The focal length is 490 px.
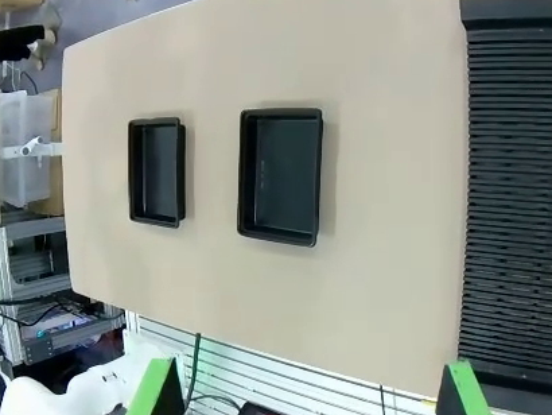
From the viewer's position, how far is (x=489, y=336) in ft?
1.74

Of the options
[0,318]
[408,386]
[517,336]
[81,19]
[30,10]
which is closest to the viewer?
[517,336]

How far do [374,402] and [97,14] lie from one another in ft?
8.00

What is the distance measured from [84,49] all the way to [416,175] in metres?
0.81

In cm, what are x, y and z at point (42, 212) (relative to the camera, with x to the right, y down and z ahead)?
(-114.5, 0.9, 217.0)

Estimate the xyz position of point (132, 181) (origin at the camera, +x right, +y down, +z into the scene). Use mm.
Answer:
(-272, -52, 884)

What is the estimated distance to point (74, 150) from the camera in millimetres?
1049

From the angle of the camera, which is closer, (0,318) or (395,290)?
(395,290)

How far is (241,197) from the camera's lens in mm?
726

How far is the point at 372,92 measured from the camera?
0.62 meters

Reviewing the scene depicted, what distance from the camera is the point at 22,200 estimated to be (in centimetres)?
201.5

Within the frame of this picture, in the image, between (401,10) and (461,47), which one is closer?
(461,47)

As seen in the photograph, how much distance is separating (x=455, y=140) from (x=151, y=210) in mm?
576

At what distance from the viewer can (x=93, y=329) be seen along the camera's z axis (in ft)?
7.26

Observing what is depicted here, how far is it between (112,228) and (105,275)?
11.7cm

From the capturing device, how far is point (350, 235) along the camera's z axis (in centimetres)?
65.6

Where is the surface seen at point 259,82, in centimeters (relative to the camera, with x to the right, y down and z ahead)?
(-2.7, -19.1, 72.1)

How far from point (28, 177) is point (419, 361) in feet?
6.53

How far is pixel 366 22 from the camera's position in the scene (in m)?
0.61

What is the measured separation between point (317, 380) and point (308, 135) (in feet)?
1.57

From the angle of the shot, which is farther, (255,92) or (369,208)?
(255,92)

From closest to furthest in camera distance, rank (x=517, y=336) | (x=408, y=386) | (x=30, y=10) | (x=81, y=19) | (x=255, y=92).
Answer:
(x=517, y=336) < (x=408, y=386) < (x=255, y=92) < (x=81, y=19) < (x=30, y=10)

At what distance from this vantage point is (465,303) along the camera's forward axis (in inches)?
21.52
